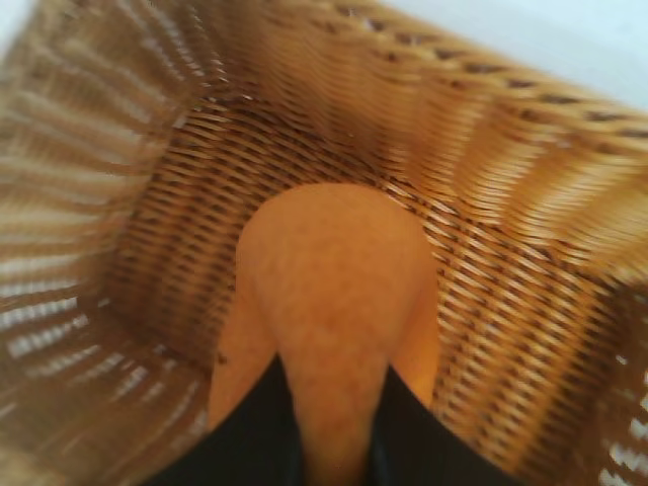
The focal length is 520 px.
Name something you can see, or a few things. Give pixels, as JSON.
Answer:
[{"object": "orange", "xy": [333, 294]}]

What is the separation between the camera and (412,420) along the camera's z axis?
0.081m

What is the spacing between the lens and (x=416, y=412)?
0.084m

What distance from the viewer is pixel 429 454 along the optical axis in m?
0.072
